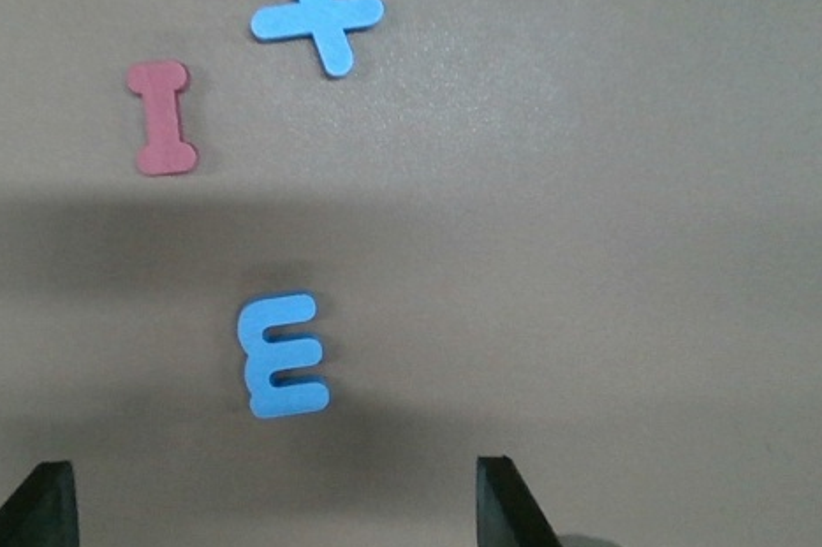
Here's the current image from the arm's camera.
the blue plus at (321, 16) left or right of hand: right
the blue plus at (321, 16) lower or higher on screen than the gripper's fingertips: higher
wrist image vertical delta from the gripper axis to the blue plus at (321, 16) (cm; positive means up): +11
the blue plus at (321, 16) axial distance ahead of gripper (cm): 4
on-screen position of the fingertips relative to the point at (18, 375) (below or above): below
